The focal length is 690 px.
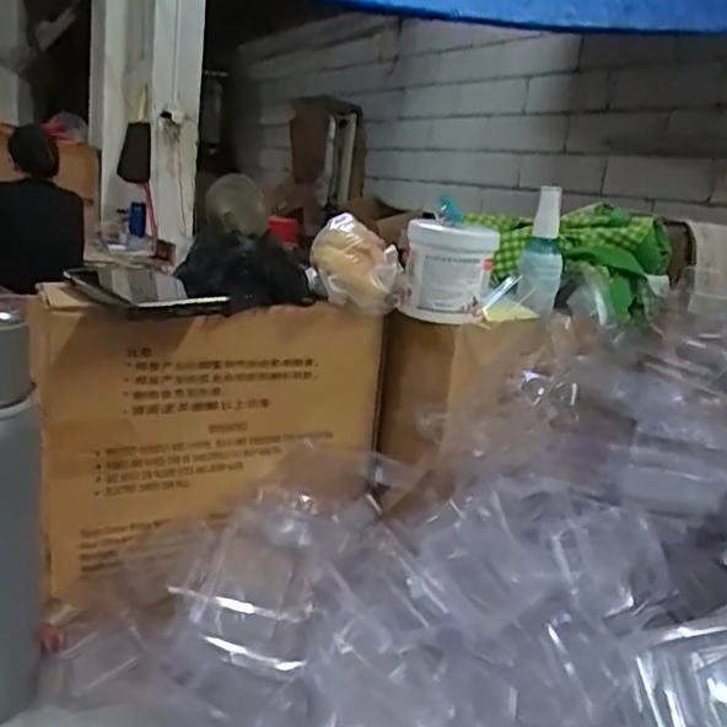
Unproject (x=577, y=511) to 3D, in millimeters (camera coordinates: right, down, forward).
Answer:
(172, 119, 554)

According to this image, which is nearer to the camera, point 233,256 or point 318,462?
point 233,256

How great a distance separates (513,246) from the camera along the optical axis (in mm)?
730

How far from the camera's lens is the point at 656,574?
571 millimetres

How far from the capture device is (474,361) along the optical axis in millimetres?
599

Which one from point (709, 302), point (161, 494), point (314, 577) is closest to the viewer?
point (314, 577)

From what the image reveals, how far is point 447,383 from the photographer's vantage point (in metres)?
0.59

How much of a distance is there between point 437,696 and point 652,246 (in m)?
0.48

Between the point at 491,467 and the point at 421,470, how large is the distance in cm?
6.4

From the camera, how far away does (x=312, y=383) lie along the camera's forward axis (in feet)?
2.00

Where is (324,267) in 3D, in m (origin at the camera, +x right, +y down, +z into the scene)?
(-0.032, -0.081, 0.577)

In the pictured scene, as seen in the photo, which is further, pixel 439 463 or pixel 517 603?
pixel 439 463

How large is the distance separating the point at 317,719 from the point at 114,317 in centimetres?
31.3

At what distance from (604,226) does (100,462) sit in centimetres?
53.6

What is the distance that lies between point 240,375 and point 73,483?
0.507 ft

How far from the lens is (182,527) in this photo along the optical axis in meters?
0.59

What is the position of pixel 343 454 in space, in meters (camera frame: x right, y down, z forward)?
(-0.018, 0.080, 0.601)

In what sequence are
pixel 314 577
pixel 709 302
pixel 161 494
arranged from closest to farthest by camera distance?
pixel 314 577 < pixel 161 494 < pixel 709 302

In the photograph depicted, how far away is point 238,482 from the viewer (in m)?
0.60

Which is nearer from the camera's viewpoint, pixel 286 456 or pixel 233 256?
pixel 233 256

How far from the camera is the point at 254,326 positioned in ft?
1.86

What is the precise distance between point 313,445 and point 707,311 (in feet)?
1.37

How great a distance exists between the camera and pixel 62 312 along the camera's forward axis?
50.8 centimetres
